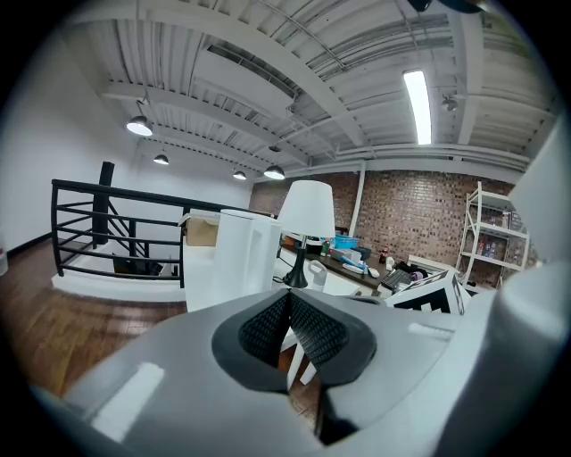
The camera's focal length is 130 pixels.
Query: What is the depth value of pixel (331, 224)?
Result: 0.4 meters
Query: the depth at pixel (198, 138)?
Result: 3.2 meters
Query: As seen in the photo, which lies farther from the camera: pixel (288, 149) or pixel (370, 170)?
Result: Pixel (288, 149)
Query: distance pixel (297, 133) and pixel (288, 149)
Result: 1.1 meters
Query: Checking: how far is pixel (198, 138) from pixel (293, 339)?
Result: 4.9 meters
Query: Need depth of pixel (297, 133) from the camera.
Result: 2.3 meters
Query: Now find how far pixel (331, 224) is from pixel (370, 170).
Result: 3.1 meters
